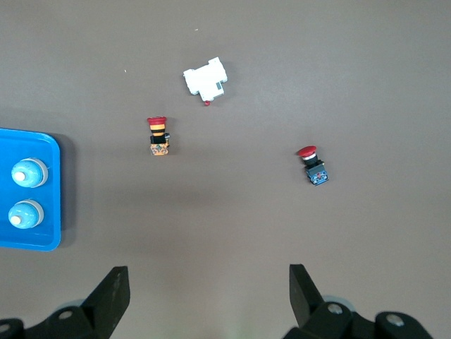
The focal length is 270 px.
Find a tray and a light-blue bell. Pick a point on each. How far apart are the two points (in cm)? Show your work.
Tray: at (19, 145), depth ≈ 58.9 cm
Light-blue bell: at (30, 173), depth ≈ 56.1 cm
Offset across the image ≈ 7.6 cm
Depth offset = 58.9 - 56.1 = 2.8 cm
Distance = √(offset across the image² + depth offset²) = √(7.6² + 2.8²) = 8.1 cm
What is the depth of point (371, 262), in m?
0.625
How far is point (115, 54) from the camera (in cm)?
55.1
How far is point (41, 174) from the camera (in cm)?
57.6
